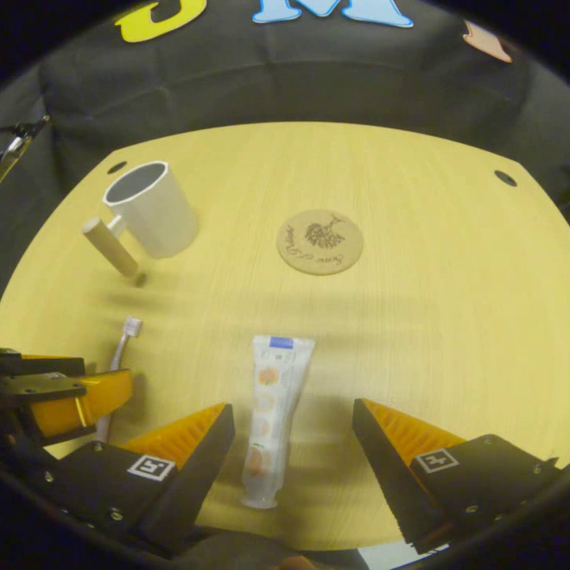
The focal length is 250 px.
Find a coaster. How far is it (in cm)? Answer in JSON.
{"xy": [317, 236], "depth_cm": 26.5}
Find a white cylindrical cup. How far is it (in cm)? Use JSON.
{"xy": [146, 200], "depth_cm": 19.1}
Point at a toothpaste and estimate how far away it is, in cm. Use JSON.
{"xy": [283, 353], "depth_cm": 19.3}
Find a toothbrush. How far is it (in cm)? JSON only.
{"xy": [131, 327], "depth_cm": 21.8}
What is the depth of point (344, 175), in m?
0.32
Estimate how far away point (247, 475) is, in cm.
13.7
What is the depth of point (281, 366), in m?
0.19
